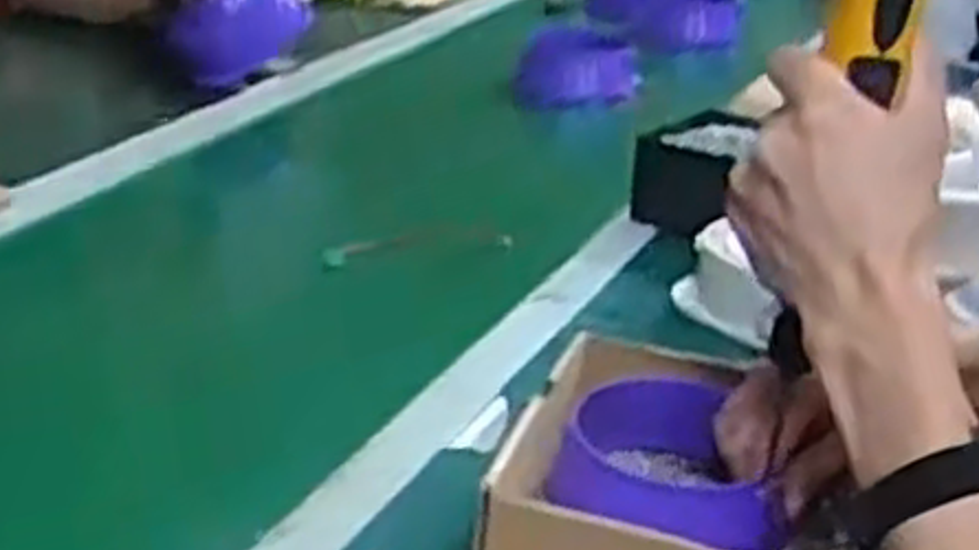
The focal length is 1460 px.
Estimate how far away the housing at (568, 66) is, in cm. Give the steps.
Edges: (514, 75), (640, 74)
True span ≈ 13.1 cm
Span in the image = √((640 - 514)² + (75 - 74)²) = 126 px
Depth = focal length × true span / span in the image = 1460 × 13.1 / 126 = 151.8 cm
